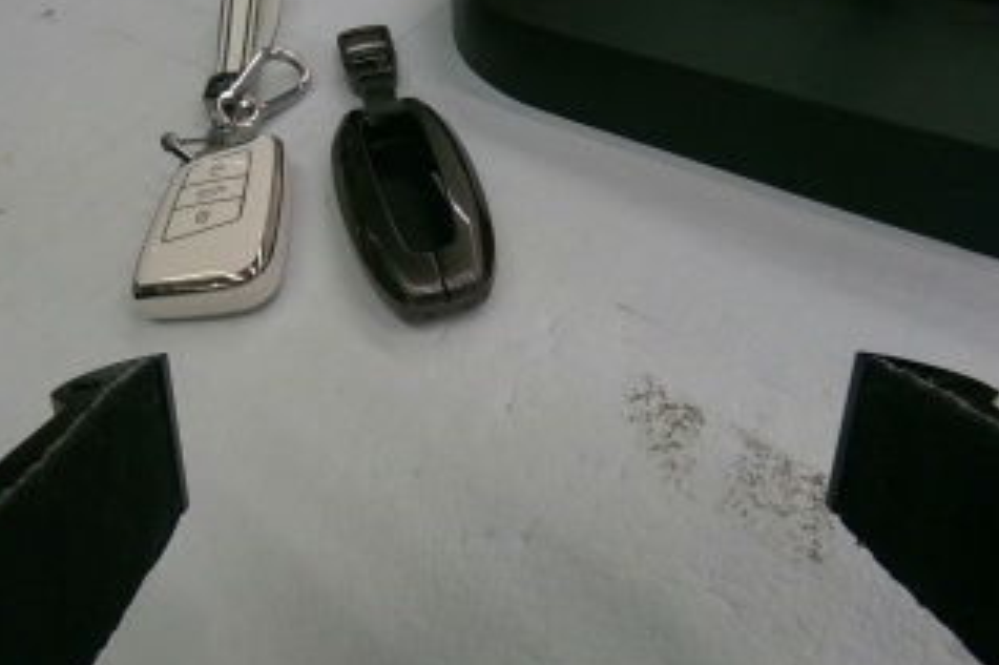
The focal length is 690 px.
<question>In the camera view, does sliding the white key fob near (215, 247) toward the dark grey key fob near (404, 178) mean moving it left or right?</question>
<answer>right</answer>
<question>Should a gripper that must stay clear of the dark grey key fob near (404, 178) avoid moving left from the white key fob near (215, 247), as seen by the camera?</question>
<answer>no</answer>
